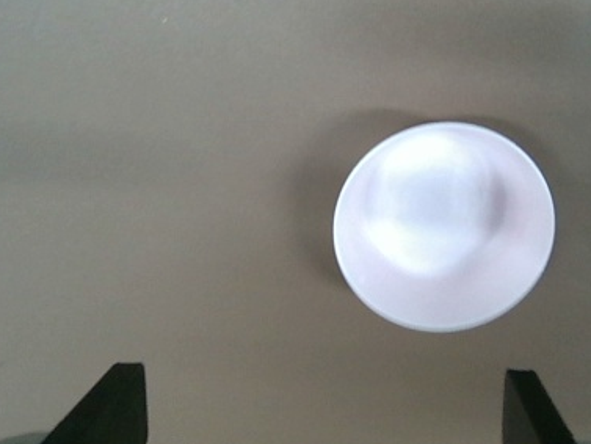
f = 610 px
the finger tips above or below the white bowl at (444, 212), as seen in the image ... below
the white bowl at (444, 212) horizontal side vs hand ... right
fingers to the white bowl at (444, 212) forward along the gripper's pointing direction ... 20.1 cm
